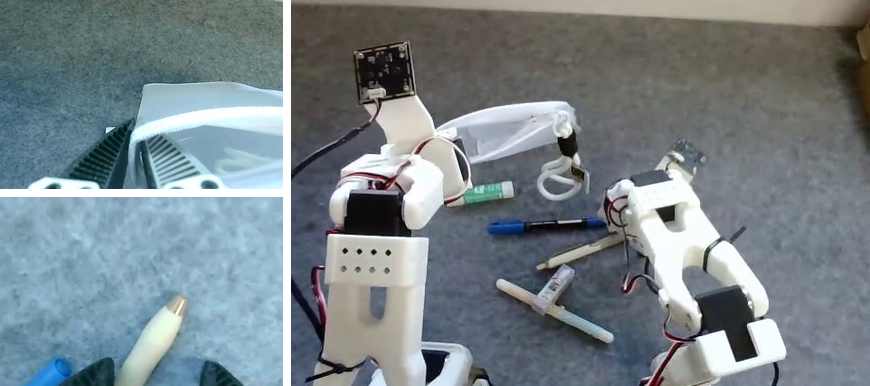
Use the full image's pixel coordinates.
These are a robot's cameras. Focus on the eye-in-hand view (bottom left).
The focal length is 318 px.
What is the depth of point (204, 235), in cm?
10.6
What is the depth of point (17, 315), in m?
0.122
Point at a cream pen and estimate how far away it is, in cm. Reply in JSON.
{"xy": [147, 351], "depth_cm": 11.2}
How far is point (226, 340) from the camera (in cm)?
11.7
